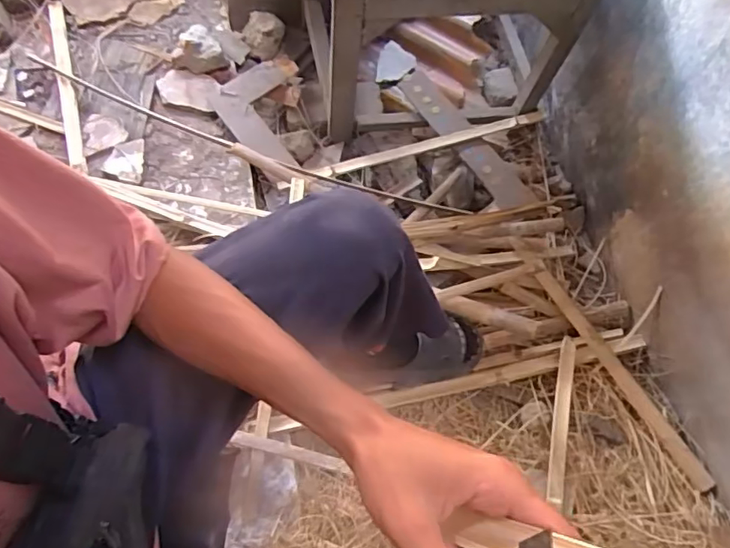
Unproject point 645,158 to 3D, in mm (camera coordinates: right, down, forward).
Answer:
(462, -189, 905)

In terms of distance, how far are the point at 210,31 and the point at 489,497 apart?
1204 millimetres

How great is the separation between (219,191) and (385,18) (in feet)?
1.518

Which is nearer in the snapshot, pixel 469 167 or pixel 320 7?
pixel 469 167

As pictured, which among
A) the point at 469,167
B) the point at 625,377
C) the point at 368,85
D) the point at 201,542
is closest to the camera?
the point at 201,542

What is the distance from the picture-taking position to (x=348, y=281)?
0.472m

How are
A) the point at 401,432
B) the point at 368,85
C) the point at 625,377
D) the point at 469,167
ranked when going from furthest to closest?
the point at 368,85, the point at 469,167, the point at 625,377, the point at 401,432

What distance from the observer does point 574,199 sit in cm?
110.1

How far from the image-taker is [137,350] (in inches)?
20.61

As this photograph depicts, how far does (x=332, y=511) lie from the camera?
0.869m

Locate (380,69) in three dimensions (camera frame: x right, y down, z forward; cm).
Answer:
(3.6, -46.8, 125.8)

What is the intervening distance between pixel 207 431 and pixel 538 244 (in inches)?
29.04

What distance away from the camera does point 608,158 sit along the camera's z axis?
1.023m

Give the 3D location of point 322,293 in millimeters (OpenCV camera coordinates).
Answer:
(-37, 17, 482)

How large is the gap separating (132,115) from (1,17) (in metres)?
0.395

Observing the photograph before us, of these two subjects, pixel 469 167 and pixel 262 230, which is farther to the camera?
pixel 469 167

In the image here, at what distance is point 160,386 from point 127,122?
2.599 feet

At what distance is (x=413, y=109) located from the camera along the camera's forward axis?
3.738 feet

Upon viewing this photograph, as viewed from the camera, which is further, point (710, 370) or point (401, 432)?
point (710, 370)

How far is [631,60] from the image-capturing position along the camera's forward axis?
2.956 feet

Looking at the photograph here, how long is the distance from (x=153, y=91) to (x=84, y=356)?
805 millimetres

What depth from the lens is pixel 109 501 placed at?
374mm

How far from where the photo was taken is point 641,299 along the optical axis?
0.986m
